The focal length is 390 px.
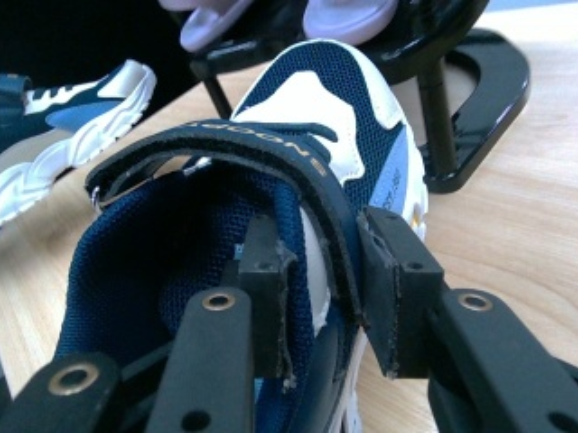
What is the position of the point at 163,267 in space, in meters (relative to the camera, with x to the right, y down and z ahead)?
(-0.039, 0.016, 0.122)

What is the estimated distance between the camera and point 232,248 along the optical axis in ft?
0.375

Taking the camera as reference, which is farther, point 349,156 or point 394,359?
point 349,156

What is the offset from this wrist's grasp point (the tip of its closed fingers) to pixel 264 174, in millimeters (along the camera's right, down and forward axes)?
(-16, -18, -7)

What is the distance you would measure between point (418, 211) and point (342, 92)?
0.059 meters

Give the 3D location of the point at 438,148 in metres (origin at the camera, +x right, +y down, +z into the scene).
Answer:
(0.096, -0.044, 0.252)

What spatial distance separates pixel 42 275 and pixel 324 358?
0.382m

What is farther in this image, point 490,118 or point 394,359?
point 490,118

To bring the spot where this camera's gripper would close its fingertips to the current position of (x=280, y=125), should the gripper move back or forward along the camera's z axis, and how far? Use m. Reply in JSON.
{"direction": "forward", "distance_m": 0.035}

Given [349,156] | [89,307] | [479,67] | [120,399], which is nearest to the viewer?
[120,399]

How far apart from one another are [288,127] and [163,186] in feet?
0.192

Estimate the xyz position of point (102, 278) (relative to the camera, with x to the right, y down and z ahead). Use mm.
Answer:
(-48, 16, 101)

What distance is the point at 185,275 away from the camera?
0.392 ft

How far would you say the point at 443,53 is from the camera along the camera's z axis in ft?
0.692

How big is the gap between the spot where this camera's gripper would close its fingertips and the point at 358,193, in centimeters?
2.6

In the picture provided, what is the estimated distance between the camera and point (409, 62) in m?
0.213

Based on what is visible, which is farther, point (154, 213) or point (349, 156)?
point (349, 156)

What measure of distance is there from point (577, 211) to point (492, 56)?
19.8cm

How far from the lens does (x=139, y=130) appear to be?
599mm

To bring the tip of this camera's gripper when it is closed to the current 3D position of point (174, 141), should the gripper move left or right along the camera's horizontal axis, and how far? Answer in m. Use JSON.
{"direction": "left", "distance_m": 0.038}

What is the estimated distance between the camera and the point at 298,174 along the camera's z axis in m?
0.091

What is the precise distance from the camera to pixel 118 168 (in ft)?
0.349

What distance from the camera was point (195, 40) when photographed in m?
0.332

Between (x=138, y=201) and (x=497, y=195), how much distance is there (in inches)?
8.89

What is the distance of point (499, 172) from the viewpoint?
0.262 m

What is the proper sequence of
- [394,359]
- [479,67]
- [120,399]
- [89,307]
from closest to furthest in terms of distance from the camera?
[120,399]
[394,359]
[89,307]
[479,67]

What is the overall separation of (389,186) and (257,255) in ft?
0.256
